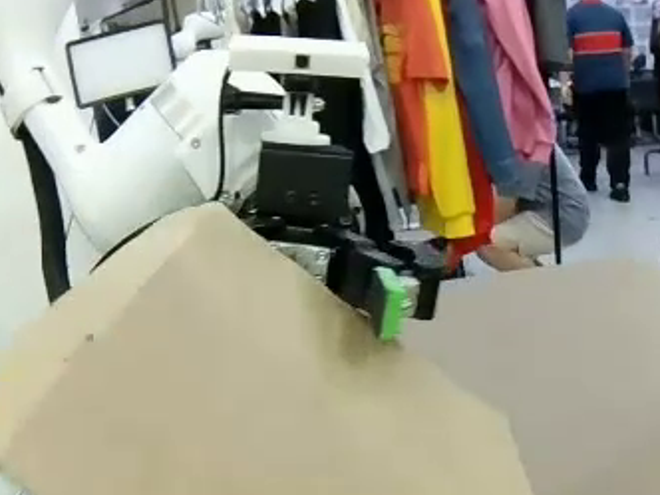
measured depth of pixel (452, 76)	1.72 m.
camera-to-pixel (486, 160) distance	1.73 m.
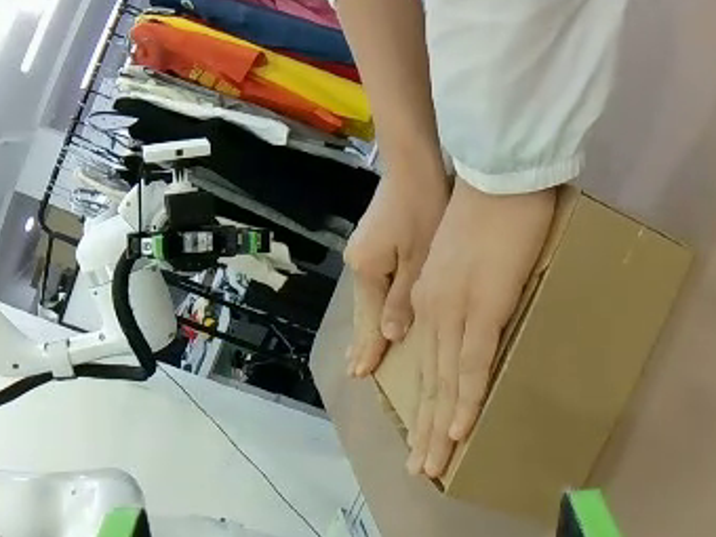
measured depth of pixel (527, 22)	0.34 m.
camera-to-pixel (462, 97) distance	0.37 m.
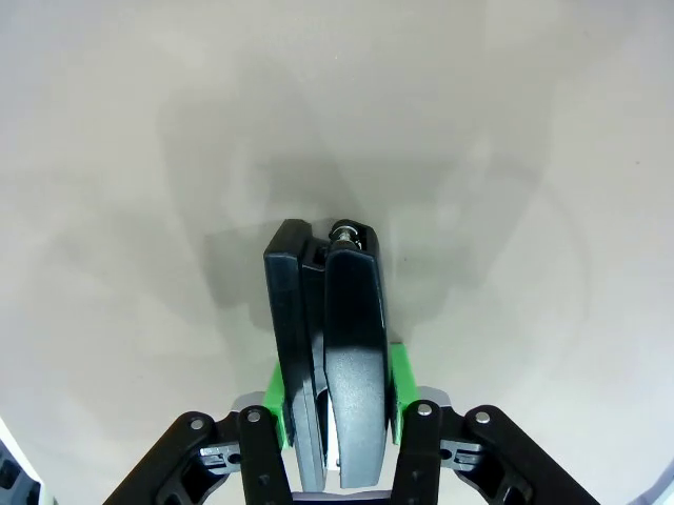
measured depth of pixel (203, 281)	0.14 m.
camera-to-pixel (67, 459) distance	0.19 m.
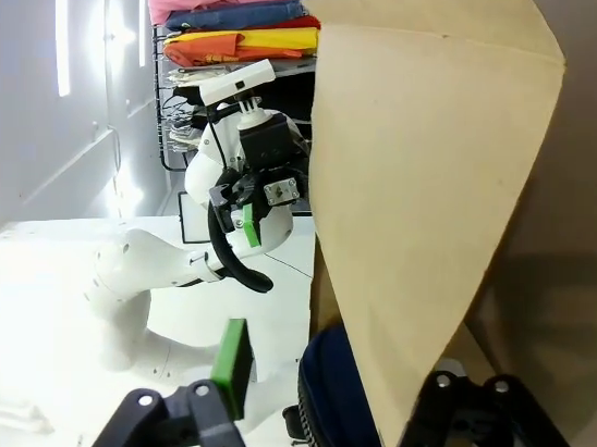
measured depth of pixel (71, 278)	1.86 m.
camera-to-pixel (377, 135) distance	0.17 m.
